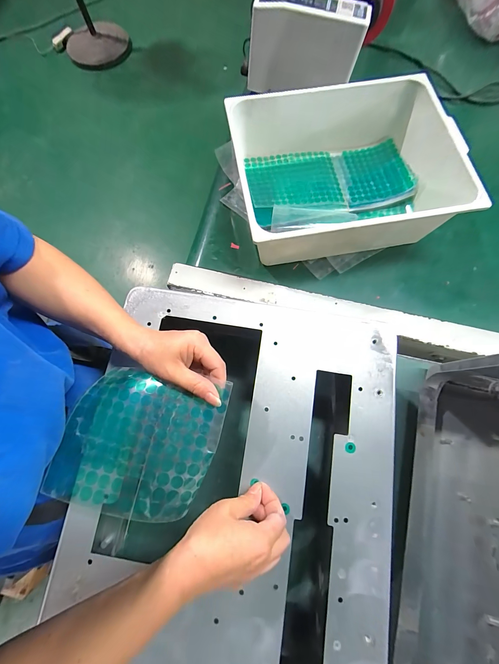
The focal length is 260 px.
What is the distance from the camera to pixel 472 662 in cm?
36.8

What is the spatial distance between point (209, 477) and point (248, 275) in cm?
33.9

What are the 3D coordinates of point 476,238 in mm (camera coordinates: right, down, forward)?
(433, -179, 515)

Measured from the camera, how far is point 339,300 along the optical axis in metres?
0.473

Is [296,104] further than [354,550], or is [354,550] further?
[296,104]

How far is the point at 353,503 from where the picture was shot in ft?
0.952

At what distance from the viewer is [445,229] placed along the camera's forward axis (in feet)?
1.664

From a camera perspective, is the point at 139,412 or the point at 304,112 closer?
the point at 139,412

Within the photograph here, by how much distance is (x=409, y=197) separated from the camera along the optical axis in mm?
511

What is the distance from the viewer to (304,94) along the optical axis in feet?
1.460

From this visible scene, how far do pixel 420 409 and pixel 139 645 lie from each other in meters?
0.427

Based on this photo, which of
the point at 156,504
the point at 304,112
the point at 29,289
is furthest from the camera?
the point at 304,112

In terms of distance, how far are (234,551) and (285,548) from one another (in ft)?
0.217

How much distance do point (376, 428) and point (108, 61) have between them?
249.2cm

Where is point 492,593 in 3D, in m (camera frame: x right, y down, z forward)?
(0.335, 0.362, 0.370)

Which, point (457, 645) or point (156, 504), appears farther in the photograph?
point (457, 645)

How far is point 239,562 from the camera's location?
215 millimetres

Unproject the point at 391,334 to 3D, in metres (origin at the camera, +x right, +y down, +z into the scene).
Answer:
(0.179, 0.004, 0.336)

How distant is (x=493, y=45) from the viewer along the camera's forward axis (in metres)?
0.671

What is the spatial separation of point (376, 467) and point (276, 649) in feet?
0.659

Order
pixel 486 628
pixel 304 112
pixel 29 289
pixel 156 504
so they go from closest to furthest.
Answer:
pixel 156 504, pixel 29 289, pixel 486 628, pixel 304 112

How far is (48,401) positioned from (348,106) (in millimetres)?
645

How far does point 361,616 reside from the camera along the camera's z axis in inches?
10.43
